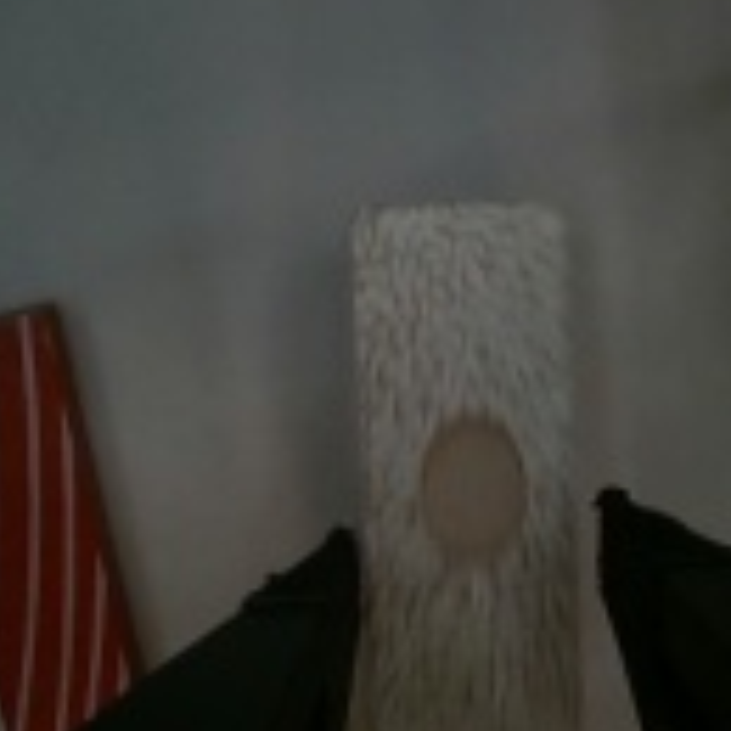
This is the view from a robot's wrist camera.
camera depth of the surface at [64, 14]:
0.18 meters.
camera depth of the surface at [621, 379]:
0.19 meters.
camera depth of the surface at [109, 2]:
0.18 meters.
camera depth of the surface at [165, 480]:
0.19 meters.
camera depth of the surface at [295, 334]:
0.19 meters.
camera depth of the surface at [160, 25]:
0.18 meters.
